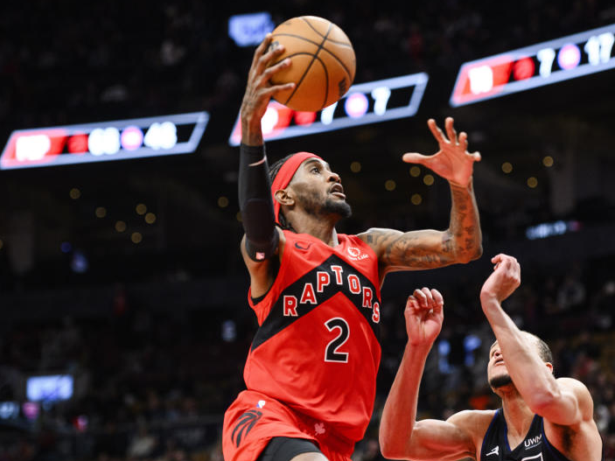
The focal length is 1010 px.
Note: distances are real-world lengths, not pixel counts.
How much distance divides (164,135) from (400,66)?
663cm

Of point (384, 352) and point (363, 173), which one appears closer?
point (384, 352)

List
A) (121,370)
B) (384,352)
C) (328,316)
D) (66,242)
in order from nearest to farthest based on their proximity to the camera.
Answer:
1. (328,316)
2. (384,352)
3. (121,370)
4. (66,242)

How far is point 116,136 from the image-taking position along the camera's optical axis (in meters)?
26.7

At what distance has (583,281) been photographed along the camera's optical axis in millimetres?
23595

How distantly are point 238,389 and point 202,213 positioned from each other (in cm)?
1190

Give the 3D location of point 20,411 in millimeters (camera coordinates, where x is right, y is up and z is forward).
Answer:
(-7514, -4745, 26900)

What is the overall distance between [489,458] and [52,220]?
31.6 meters

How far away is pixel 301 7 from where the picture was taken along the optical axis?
3081cm

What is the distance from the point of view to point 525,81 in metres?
21.7

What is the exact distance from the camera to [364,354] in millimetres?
5050

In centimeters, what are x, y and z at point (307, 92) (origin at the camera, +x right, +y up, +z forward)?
(0, 69, 504)

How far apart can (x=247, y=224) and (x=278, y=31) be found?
1097 mm

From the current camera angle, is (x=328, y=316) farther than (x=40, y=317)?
No

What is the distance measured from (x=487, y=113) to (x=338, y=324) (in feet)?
66.1

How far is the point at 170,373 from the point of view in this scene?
27153 mm

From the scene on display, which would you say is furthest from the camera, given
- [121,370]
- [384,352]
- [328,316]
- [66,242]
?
[66,242]

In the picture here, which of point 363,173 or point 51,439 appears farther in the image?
point 363,173

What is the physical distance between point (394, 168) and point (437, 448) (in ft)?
85.9

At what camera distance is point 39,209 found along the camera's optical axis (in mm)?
34361

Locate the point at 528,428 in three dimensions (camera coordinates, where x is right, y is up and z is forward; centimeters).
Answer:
(114, -101, 516)

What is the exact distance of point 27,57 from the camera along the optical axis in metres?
31.4

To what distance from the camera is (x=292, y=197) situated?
539 centimetres
